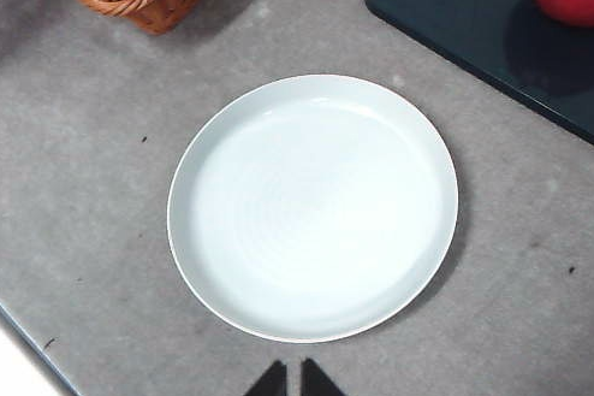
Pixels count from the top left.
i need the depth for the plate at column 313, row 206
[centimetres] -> Around 35.8 centimetres.
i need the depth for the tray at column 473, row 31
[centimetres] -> Around 38.0 centimetres.
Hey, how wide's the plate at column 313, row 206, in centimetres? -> Just about 18.6 centimetres.
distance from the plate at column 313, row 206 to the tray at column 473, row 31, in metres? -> I'd say 0.168 metres.
